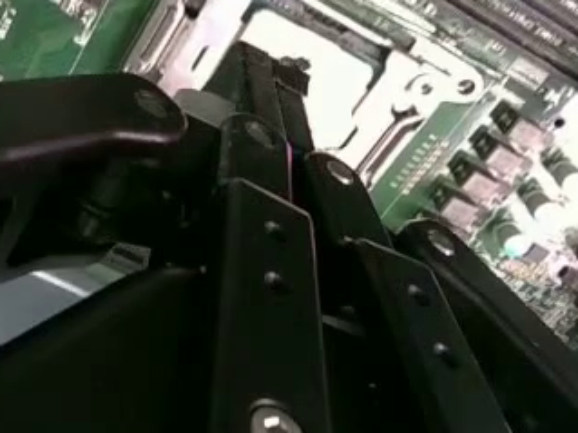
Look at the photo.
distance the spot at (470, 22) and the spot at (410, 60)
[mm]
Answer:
Approximately 19 mm.
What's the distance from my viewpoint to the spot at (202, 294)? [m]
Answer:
Maybe 0.087 m.
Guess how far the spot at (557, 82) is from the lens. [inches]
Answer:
Roughly 8.4 in from the viewpoint.
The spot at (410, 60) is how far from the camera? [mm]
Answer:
That's 200 mm.
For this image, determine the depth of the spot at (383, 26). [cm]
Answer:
About 19.8 cm from the camera.
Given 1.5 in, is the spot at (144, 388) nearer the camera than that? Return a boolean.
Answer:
False
